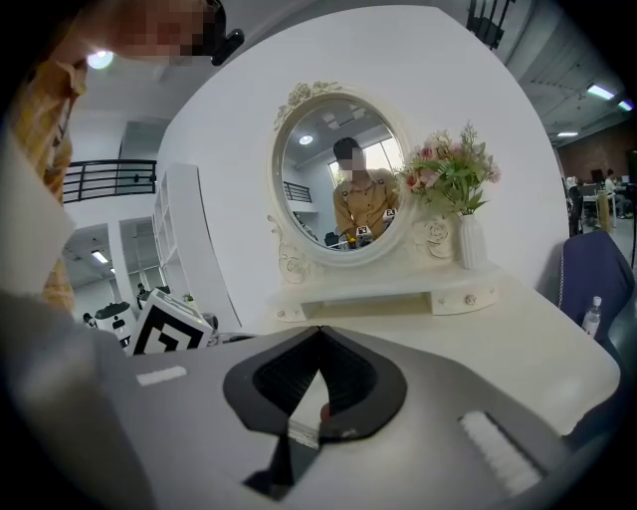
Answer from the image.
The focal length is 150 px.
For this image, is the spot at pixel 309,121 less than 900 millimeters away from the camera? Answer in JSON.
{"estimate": true}
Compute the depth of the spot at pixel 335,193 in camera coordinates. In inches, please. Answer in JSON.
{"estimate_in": 19.3}
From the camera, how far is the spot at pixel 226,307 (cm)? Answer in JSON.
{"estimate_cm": 95.6}
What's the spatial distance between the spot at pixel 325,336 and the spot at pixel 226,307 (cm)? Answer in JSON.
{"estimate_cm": 115.3}
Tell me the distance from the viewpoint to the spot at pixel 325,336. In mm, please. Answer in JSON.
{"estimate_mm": 91}
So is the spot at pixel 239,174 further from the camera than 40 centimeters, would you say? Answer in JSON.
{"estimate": true}
